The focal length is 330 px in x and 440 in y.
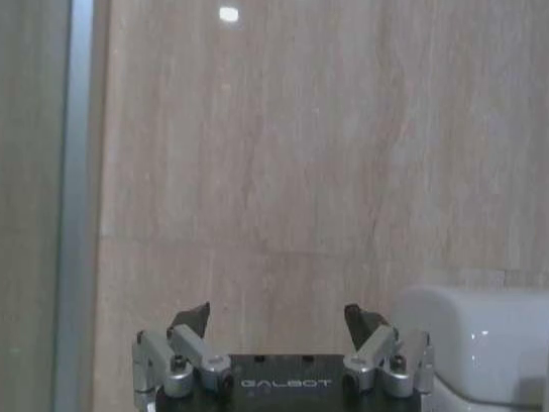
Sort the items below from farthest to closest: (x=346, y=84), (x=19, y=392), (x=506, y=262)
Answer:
(x=506, y=262) → (x=346, y=84) → (x=19, y=392)

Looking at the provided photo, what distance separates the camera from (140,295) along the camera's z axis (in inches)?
15.74

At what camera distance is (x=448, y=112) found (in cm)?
47.0

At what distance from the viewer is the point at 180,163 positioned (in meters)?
0.410

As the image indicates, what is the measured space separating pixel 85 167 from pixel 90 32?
11.6 cm

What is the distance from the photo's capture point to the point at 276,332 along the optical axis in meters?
0.426

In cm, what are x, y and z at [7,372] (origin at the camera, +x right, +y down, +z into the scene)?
(-30.0, 14.0, 35.5)

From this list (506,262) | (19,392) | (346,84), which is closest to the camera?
(19,392)

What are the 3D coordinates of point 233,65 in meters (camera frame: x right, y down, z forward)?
(-0.053, -0.136, 0.422)

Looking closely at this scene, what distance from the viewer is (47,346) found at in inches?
13.71

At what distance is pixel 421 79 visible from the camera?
18.26 inches

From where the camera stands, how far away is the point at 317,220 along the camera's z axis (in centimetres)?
43.8

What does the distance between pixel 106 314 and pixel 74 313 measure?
0.128 ft

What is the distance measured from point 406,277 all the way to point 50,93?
474 mm

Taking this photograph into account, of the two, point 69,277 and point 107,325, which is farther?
point 107,325

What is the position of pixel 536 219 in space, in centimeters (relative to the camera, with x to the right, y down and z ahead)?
(39.0, 1.5, 49.4)

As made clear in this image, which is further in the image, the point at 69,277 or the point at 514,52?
the point at 514,52

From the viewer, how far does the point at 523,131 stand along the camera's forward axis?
1.608 ft

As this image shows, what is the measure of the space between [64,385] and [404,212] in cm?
45.2

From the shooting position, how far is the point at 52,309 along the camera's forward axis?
35.1cm

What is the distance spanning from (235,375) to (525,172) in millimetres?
537

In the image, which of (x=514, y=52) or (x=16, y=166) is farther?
(x=514, y=52)

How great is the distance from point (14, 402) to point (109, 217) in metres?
0.176
